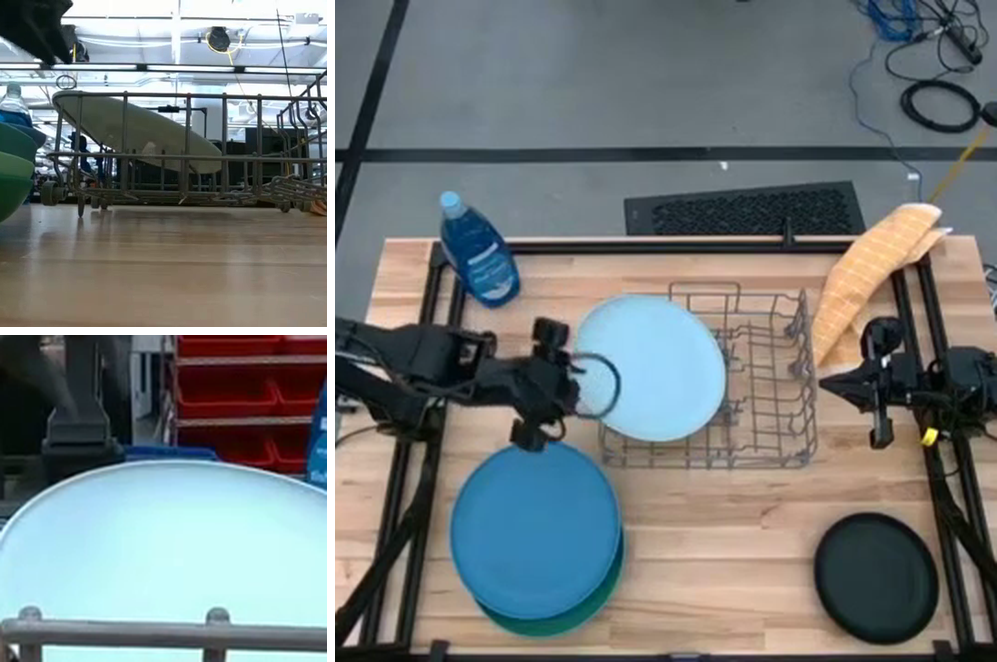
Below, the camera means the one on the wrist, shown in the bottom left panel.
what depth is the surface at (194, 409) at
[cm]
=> 347.8 centimetres
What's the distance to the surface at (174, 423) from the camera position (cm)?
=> 352.3 centimetres
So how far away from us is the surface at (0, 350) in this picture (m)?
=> 0.455 metres
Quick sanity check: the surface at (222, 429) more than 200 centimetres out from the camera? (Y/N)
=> Y
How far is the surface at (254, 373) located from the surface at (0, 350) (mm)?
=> 3194 millimetres
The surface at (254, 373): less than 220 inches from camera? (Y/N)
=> Y
